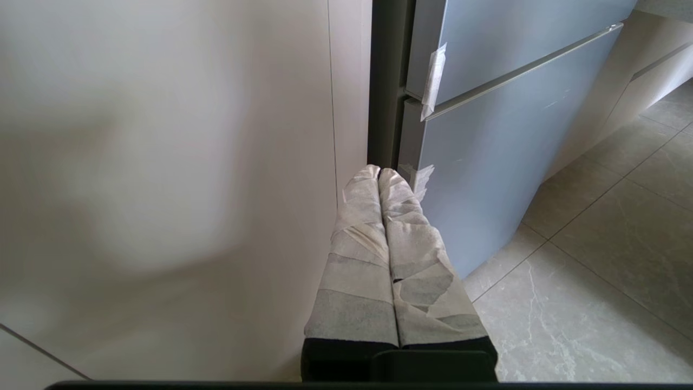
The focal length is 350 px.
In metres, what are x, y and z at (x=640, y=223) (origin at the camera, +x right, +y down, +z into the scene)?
(1.173, 0.109, 1.403)

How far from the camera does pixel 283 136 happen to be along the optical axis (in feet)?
1.568

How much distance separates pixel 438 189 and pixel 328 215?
8.31 inches

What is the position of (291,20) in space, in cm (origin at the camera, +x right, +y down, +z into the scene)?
(-6.0, -19.2, 38.6)

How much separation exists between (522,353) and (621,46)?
38.41 inches

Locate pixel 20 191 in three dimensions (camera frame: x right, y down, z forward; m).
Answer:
(-0.302, -0.005, 0.326)

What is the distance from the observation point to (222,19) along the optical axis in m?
0.343

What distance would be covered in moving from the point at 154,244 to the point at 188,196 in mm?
78

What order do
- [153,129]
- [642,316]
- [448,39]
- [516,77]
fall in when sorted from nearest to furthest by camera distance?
1. [153,129]
2. [448,39]
3. [516,77]
4. [642,316]

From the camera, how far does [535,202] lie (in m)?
1.478

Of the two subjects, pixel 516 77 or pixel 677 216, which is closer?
pixel 516 77

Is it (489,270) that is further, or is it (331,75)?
(489,270)

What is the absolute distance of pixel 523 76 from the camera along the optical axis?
61.6cm

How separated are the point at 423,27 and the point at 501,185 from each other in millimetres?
541

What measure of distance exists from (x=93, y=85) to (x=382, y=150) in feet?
1.400

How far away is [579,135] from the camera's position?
4.435ft

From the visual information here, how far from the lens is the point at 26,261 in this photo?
36.5 cm

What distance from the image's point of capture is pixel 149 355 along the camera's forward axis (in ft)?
1.877

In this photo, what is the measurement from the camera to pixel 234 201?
1.604ft

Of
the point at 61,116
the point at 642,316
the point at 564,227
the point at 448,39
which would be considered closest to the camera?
the point at 61,116

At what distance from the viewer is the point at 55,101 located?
0.302 meters

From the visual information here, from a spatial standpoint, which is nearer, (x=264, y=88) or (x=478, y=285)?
(x=264, y=88)

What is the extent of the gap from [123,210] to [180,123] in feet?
0.397
